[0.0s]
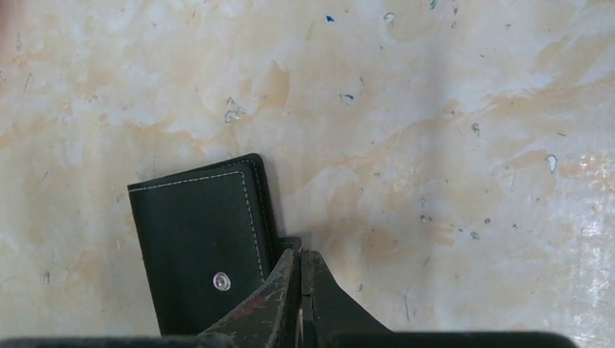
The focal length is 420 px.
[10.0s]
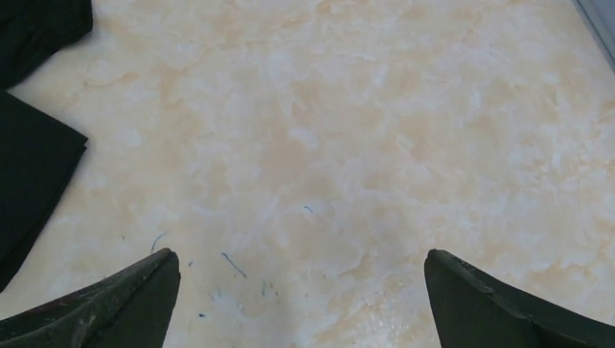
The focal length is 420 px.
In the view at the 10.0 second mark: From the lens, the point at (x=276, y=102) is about 334 mm away.
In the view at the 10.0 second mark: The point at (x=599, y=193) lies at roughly 336 mm from the camera.
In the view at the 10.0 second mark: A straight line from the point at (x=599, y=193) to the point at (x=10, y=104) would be 450 mm long.
